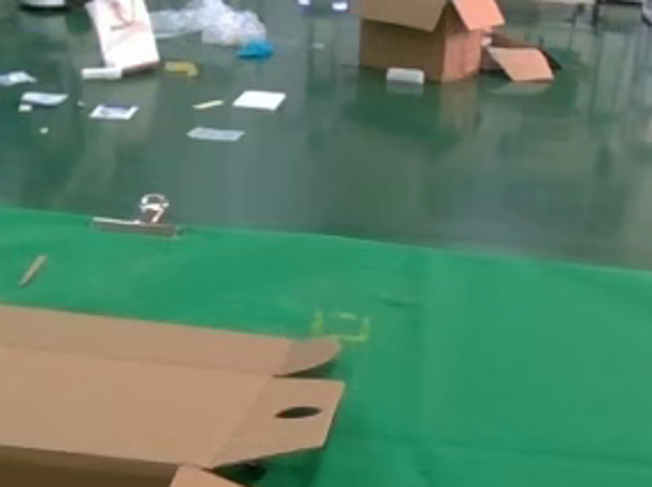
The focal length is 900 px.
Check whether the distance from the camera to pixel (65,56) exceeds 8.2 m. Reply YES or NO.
NO
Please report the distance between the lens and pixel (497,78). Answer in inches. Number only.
159.0
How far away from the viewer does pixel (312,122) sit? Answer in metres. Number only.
3.431
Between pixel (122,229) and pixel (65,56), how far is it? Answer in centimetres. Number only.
353.1
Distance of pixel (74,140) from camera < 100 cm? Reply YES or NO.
NO
